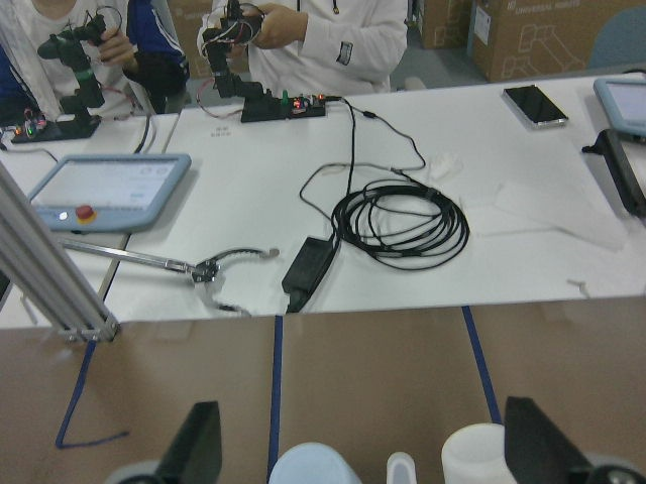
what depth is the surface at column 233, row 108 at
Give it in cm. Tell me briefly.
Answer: I'd estimate 113.2 centimetres.
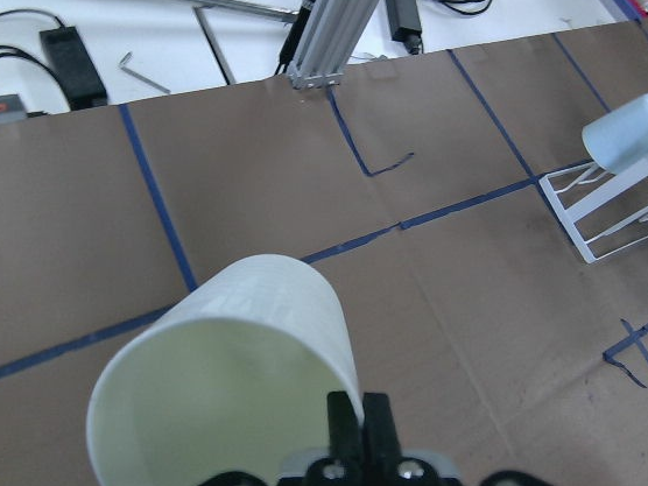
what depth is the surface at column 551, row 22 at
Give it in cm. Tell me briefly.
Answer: I'd estimate 106.6 centimetres.
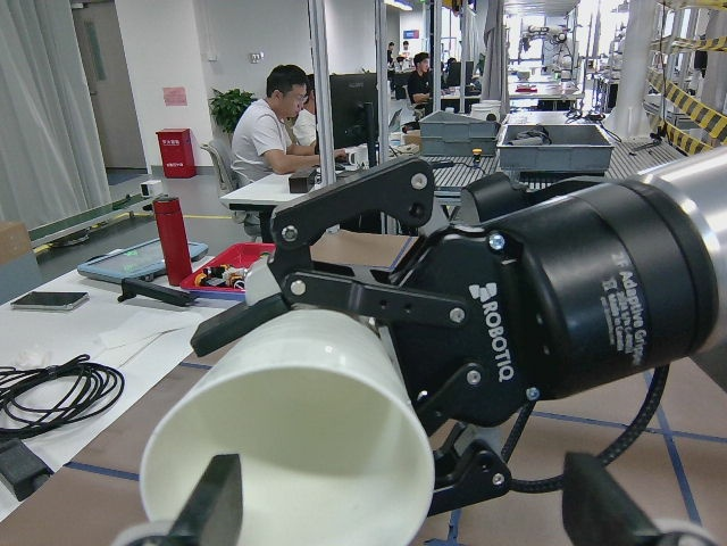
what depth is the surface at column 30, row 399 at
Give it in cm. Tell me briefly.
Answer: I'd estimate 90.3 centimetres.
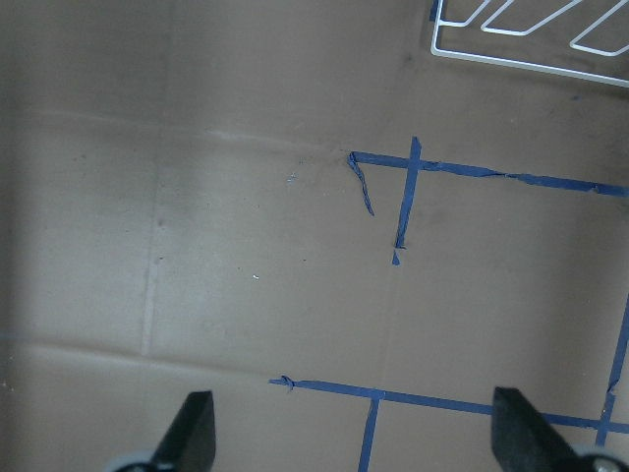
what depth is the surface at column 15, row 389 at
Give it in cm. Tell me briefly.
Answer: I'd estimate 49.3 centimetres.
